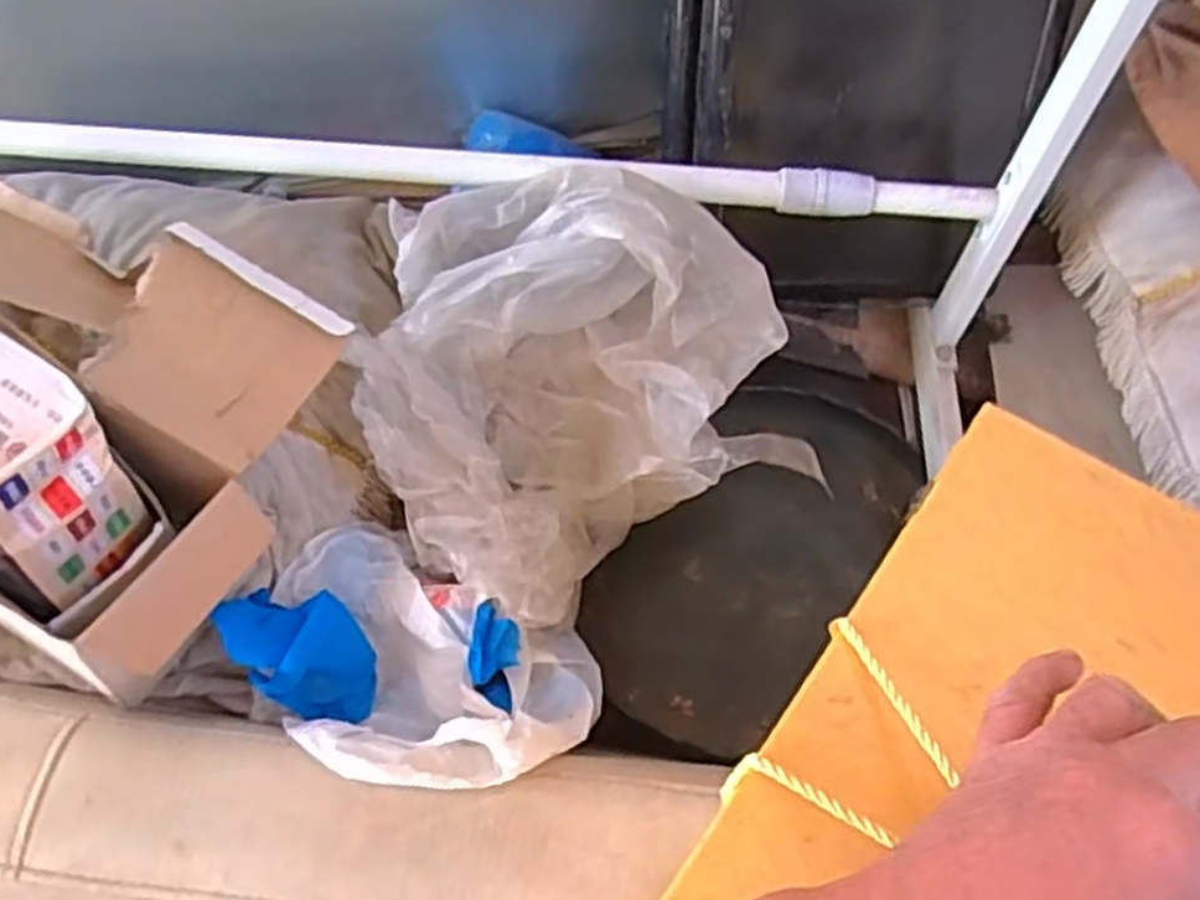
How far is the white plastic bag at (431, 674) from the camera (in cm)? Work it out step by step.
Opposite edges: (282, 716), (598, 716)
Physical size: about 23.8 cm
Size in the image = 598 - 282 = 316 px
Focal length: about 980 px
Distance from the camera = focal length * physical size / size in the image = 980 * 23.8 / 316 = 73.8 cm
